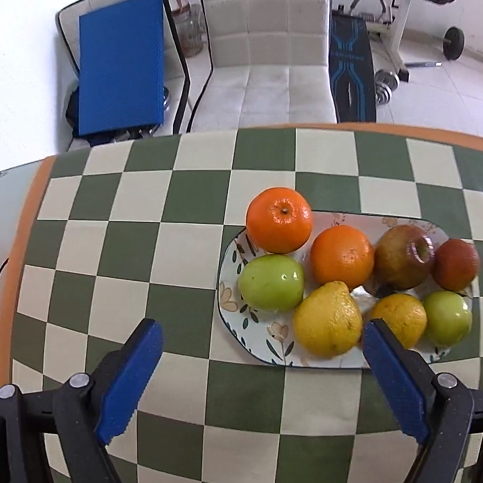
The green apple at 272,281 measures 5.9 cm across.
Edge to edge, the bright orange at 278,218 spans 6.0 cm.
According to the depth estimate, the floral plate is 27.4 cm from the camera.
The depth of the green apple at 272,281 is 24.5 cm.
